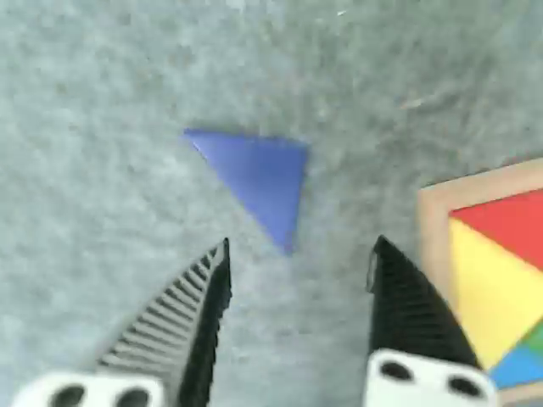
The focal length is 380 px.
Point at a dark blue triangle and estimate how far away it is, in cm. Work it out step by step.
Location: (259, 174)
Endpoints: (234, 194), (296, 141)
Size in the image = √((296 - 234)² + (194 - 141)²) = 82 px
Real size ≈ 3.4 cm
Depth = focal length × real size / size in the image = 380 × 3.4 / 82 = 15.8 cm
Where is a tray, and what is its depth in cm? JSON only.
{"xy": [434, 230], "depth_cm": 15.9}
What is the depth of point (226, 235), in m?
0.167
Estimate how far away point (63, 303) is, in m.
0.174
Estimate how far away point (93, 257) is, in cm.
16.7
